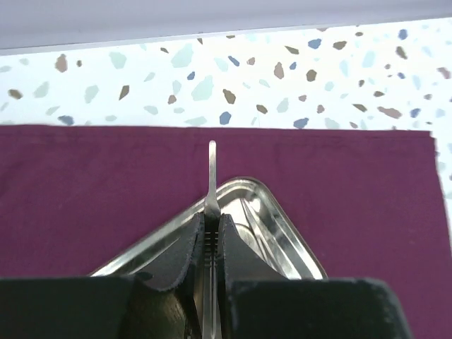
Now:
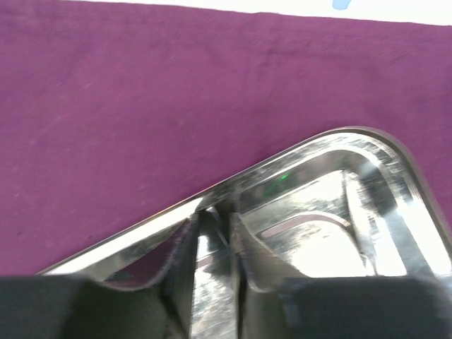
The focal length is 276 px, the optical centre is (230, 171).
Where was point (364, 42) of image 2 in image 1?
[238, 137]
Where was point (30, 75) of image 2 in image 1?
[60, 168]
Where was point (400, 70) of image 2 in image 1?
[256, 148]
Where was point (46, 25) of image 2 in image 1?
[70, 140]
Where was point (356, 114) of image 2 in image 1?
[240, 170]
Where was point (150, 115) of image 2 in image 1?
[136, 182]
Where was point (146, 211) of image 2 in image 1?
[138, 236]
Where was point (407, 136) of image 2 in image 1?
[265, 177]
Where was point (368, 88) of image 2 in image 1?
[243, 157]
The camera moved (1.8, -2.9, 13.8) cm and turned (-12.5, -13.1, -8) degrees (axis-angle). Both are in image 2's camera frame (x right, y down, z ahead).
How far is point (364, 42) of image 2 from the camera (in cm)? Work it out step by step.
In image 1: (238, 137)
Lens distortion: small
With the camera's turn undone = (238, 137) rotated by (12.5, 13.1, 8) degrees = (315, 77)
Parallax in x = 315 − 364 = -49 px
Pixels from centre = 315 − 230 = 85 px
Depth = (focal length × move right − pixels from centre × move ahead) ÷ parallax = (276 × 1.8 − 85 × 13.8) ÷ (-49) = (496.8 − 1173) ÷ (-49) = -676.2 ÷ (-49) = 13.8 cm
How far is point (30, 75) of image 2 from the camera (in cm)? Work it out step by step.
In image 1: (60, 168)
Lens distortion: small
With the camera's turn undone = (60, 168) rotated by (12.5, 13.1, 8) degrees = (139, 92)
Parallax in x = 139 − 30 = 109 px
Pixels from centre = 139 − 230 = -91 px
Depth = (focal length × move right − pixels from centre × move ahead) ÷ parallax = (276 × 1.8 − (-91) × 13.8) ÷ 109 = (496.8 − (-1255.8)) ÷ 109 = 1752.6 ÷ 109 = 16.1 cm
